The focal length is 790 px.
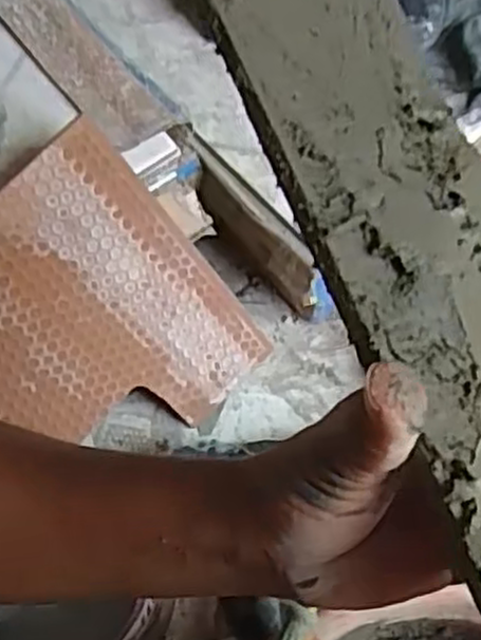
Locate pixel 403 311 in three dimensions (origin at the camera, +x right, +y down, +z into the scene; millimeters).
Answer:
(50, -2, 246)

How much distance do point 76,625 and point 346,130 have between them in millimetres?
439

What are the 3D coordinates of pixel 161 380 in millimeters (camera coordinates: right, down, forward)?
(-64, 50, 635)

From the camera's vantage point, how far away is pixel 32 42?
0.636 metres

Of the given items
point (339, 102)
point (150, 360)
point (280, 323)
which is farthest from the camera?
point (280, 323)

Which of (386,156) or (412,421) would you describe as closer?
(412,421)

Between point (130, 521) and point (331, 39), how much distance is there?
191 mm

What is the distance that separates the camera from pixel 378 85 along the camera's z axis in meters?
0.282

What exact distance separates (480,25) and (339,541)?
0.514 m

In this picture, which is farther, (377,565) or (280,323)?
(280,323)

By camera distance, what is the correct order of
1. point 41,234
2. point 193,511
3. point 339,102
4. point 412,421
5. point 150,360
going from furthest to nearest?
point 150,360, point 41,234, point 193,511, point 339,102, point 412,421

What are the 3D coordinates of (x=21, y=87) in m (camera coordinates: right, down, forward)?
(-0.168, -0.175, 0.625)

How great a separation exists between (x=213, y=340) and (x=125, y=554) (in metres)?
0.346

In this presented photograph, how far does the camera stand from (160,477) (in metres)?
0.320

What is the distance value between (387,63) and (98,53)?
37.9 cm

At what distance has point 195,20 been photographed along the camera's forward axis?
678 mm

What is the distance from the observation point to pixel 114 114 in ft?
1.966

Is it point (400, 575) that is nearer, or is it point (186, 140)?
point (400, 575)

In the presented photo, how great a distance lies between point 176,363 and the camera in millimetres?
637

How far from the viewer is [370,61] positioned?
0.947 feet

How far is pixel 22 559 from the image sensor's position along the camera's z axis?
32.0 cm

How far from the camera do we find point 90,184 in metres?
0.570

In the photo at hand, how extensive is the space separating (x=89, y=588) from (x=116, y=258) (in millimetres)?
312
